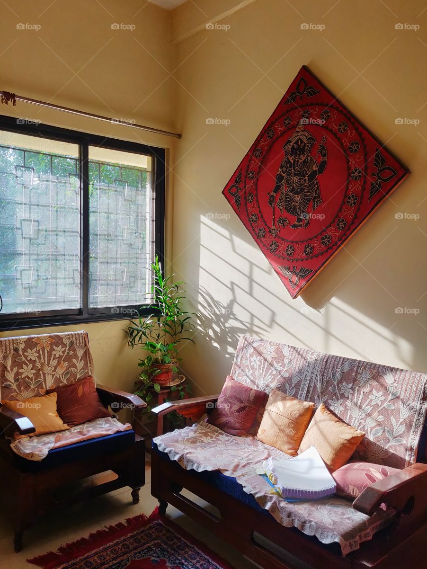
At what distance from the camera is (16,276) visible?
3.29m

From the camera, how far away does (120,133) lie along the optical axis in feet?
12.1

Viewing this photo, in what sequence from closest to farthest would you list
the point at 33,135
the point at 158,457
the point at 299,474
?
the point at 299,474
the point at 158,457
the point at 33,135

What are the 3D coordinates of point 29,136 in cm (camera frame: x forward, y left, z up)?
(331, 129, 103)

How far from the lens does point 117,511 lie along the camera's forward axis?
9.54ft

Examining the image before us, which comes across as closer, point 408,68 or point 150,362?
point 408,68

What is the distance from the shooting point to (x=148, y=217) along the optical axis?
4020 millimetres

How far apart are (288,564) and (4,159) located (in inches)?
116

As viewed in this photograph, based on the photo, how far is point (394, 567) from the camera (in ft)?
6.50

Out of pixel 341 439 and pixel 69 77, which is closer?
pixel 341 439

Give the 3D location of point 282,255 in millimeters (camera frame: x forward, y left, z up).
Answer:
(3166, -456, 190)

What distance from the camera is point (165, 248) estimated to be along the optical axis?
4.12m

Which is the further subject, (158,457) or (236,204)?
(236,204)

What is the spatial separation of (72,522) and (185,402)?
936 mm

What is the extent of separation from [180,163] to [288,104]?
1211 mm

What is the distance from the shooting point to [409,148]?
2.54 m

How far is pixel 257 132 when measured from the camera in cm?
336

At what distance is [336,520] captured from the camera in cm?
196

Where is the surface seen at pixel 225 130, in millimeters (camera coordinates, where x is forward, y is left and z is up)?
(3609, -91, 1166)

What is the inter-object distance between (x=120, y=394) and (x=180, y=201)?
172 cm

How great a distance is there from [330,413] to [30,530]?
5.90 feet

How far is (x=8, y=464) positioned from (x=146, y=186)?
92.5 inches

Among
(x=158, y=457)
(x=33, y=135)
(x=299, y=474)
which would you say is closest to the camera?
(x=299, y=474)
